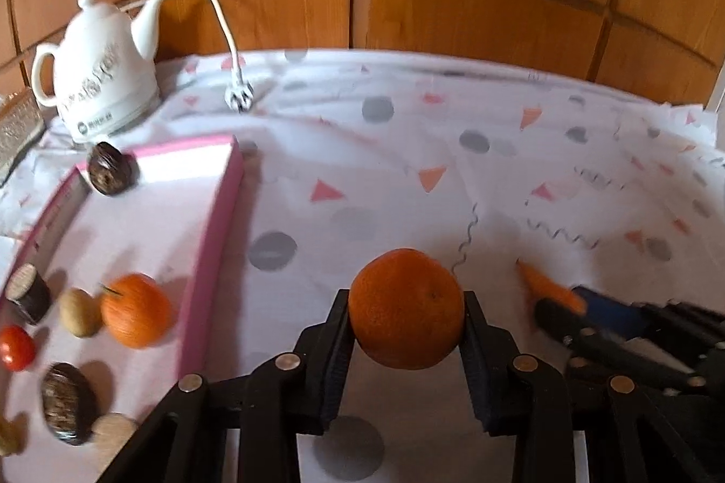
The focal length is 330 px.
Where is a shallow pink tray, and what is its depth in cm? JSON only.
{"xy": [166, 228], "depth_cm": 18.6}
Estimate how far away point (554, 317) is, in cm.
15.8
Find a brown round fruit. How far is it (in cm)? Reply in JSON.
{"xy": [406, 303], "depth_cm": 9.6}
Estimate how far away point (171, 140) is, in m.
0.259
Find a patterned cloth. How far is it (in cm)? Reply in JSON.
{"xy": [477, 165], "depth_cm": 28.6}
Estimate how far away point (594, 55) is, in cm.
43.2
